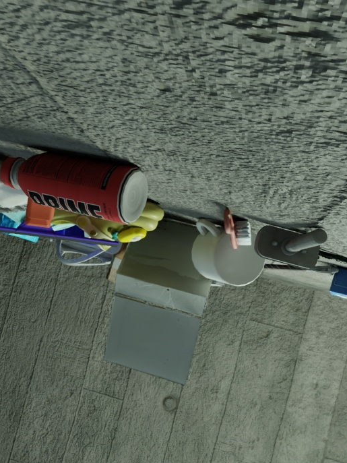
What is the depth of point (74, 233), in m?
1.316
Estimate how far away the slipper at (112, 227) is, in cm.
96.4
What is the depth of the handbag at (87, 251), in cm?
146.9
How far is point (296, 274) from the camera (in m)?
1.311
